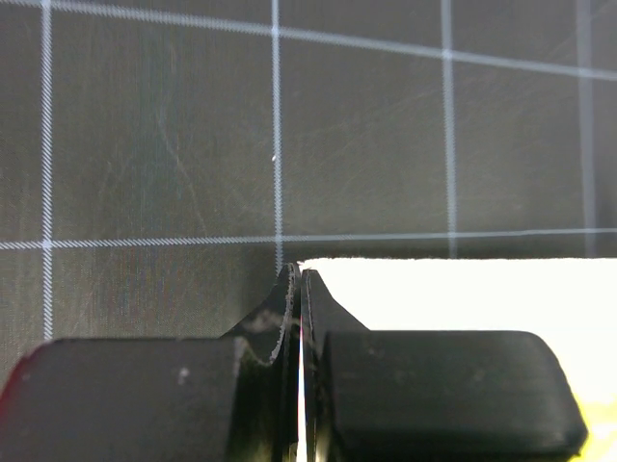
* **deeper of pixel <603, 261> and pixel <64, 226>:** Pixel <603, 261>.
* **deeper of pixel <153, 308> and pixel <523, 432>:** Pixel <153, 308>.
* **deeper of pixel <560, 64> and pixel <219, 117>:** Pixel <560, 64>.
